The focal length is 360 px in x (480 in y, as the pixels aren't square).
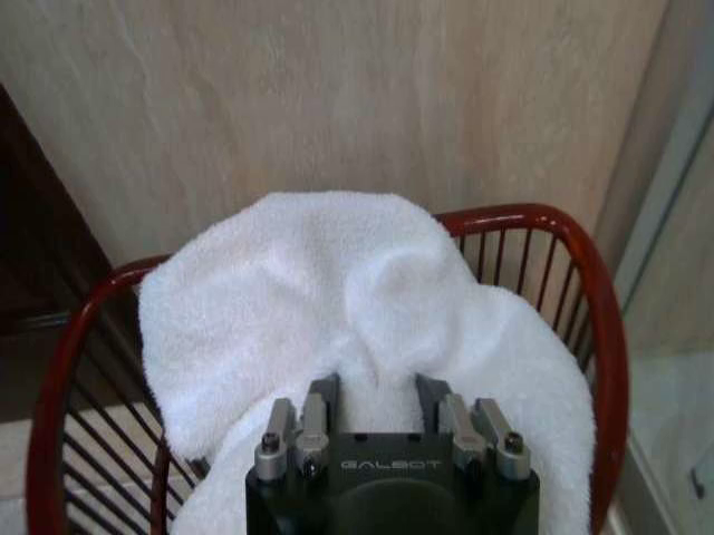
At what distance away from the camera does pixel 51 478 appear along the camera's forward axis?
0.691 feet

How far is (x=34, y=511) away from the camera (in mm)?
199

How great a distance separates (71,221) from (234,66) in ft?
0.64

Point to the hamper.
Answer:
[586,280]

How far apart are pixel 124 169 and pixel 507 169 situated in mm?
366

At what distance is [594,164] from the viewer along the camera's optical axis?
360 millimetres

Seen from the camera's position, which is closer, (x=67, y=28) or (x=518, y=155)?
(x=67, y=28)

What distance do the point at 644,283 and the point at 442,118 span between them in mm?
254

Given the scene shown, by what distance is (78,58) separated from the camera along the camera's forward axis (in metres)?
0.28

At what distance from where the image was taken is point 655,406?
39.6cm

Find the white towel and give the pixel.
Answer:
[335, 302]

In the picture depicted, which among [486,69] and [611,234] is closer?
[486,69]

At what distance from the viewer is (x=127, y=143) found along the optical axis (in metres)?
0.32

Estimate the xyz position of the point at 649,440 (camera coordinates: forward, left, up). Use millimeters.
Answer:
(395, -319, -140)

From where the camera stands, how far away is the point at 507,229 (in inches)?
13.04

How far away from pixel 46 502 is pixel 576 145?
455mm

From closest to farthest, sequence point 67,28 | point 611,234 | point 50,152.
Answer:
point 67,28 → point 50,152 → point 611,234

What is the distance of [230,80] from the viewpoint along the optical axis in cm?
29.7

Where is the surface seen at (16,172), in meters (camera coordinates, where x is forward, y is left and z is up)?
(0.301, 0.289, 0.063)
